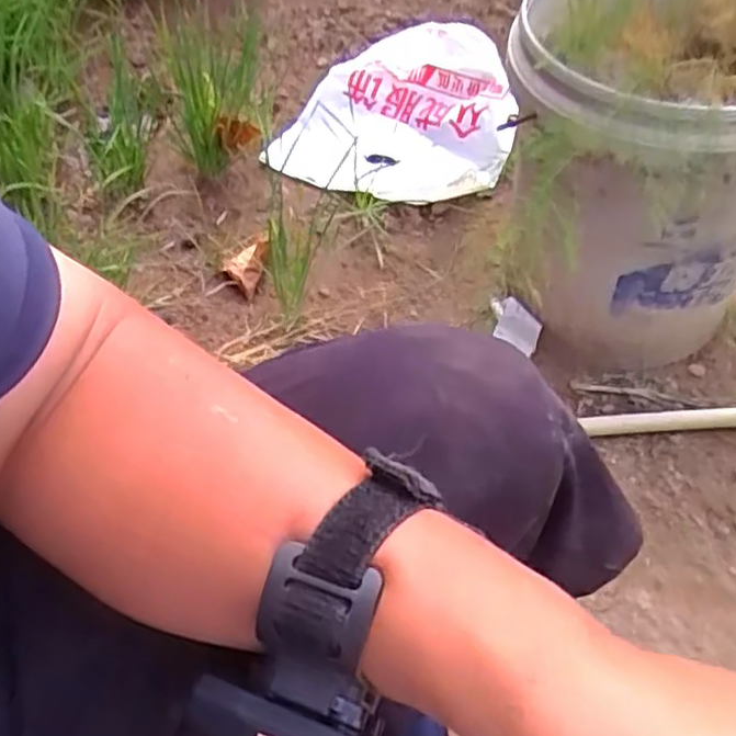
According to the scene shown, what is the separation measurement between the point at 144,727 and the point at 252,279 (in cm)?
73.3

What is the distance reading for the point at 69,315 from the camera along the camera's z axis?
0.271 metres

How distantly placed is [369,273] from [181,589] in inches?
31.41

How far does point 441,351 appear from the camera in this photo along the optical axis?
0.334m

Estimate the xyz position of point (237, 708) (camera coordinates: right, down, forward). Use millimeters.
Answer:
(-43, 112, 249)

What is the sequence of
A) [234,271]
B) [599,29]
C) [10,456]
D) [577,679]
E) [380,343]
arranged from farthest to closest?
1. [234,271]
2. [599,29]
3. [380,343]
4. [10,456]
5. [577,679]

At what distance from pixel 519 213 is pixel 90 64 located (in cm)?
94.9

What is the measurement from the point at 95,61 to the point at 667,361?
986 millimetres

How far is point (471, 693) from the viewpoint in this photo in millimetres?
213

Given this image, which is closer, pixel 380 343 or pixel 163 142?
pixel 380 343

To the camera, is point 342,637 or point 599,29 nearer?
point 342,637

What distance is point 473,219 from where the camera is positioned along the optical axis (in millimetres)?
1021

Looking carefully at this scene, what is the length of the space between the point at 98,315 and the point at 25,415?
0.147ft

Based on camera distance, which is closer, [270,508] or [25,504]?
[270,508]

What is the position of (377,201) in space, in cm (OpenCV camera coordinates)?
(1.4, -23.2, 105.0)

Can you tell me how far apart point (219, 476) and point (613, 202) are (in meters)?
0.529

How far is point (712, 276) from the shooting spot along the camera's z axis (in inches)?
29.39

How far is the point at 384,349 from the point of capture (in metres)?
0.345

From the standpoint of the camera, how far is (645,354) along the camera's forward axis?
2.752 ft

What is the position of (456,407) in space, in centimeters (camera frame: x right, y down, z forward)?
(3.7, 1.6, 31.5)

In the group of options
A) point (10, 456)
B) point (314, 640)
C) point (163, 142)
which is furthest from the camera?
point (163, 142)

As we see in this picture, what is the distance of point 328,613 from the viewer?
22.8cm

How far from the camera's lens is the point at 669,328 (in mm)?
803
